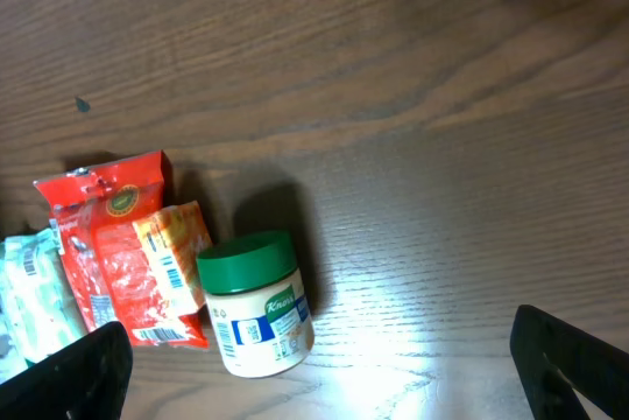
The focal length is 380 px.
Question: Which sits closer to the frame's left border: the pale green packet at (41, 309) or the green-lidded jar?
Answer: The pale green packet

Question: If a robot sorting these two by position mixed up its rule and ordered them right-to-left instead of left-to-right, which comes first, the green-lidded jar or the pale green packet at (41, 309)?
Answer: The green-lidded jar

